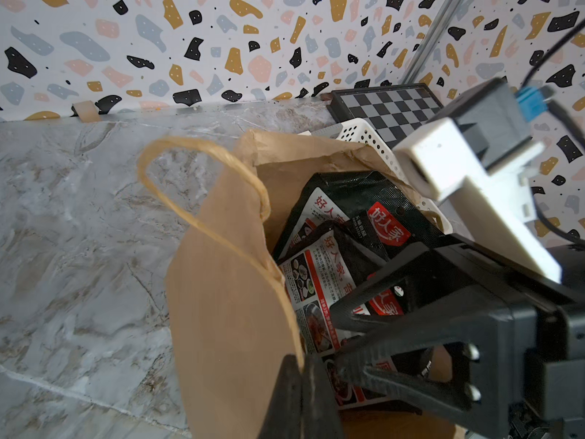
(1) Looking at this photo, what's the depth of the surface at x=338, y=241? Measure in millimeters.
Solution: 248 millimeters
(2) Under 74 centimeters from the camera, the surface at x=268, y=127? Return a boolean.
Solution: true
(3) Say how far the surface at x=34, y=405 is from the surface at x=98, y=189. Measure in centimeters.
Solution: 28.2 centimeters
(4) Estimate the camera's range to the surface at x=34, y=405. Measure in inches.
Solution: 11.4 inches
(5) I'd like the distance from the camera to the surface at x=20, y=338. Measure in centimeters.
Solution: 31.6 centimeters
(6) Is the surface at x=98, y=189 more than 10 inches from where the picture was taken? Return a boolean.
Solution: true
